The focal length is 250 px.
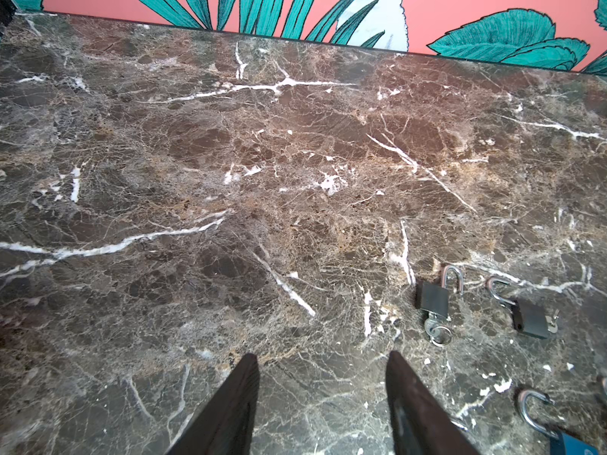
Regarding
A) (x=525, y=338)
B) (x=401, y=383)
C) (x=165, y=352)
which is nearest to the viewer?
(x=401, y=383)

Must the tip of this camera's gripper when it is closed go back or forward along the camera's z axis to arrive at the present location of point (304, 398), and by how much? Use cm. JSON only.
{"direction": "forward", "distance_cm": 13.0}

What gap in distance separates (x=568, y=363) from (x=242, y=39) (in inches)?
21.95

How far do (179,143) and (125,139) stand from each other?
0.058 metres

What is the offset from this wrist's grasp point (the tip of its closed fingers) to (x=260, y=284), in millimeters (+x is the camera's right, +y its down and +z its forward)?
(-46, 4, 161)

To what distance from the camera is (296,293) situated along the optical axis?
0.257 meters

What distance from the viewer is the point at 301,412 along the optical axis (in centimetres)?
22.2

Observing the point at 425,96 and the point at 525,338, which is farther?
the point at 425,96

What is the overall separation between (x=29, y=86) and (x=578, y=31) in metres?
0.856

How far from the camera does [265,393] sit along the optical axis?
224 millimetres

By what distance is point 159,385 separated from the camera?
0.723ft

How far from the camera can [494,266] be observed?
289 mm

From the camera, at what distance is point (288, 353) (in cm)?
23.7

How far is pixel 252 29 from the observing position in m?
0.416

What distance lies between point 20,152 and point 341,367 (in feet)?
1.261

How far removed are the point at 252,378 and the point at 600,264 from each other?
17.78 inches

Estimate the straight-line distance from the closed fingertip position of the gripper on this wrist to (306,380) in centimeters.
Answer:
15.6

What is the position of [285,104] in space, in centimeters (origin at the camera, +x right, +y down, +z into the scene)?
(-2.3, -15.8, 34.5)

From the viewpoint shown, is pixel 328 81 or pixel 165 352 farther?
pixel 328 81

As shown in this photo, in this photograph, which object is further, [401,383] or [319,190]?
[319,190]

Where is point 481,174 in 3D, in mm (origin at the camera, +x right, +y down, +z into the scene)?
(248, -70, 338)

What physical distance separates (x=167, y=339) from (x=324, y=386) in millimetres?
143

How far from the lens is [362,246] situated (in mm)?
282

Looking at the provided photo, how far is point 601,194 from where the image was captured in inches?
13.70

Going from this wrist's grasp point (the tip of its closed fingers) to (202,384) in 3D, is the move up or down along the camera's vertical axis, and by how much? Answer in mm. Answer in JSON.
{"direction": "down", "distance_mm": 74}

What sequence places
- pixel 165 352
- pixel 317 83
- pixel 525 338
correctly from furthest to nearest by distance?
pixel 317 83, pixel 525 338, pixel 165 352

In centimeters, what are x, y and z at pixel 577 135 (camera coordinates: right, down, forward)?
(45.5, -14.3, 39.1)
